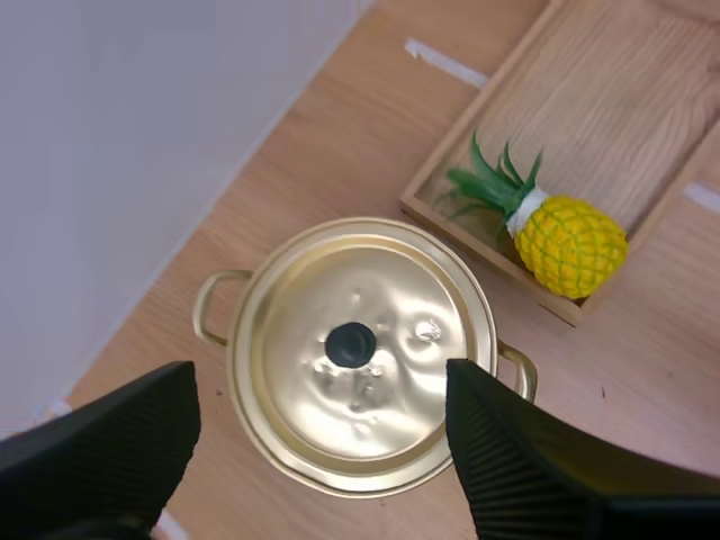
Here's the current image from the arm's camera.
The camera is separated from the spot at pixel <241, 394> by 28.1 centimeters.
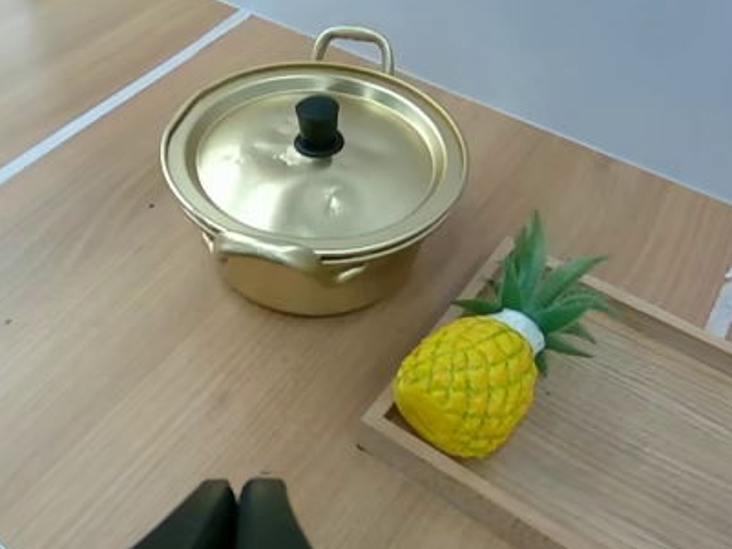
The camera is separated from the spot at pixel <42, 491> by 32.7 centimeters.
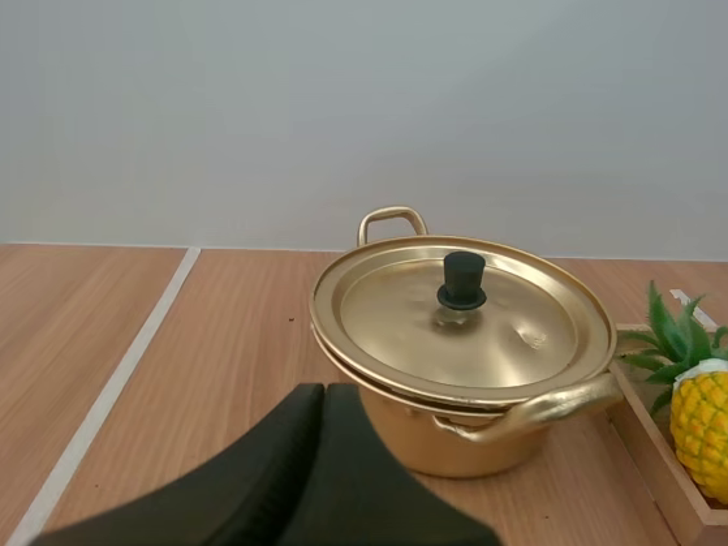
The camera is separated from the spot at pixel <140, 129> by 44.2 centimeters.
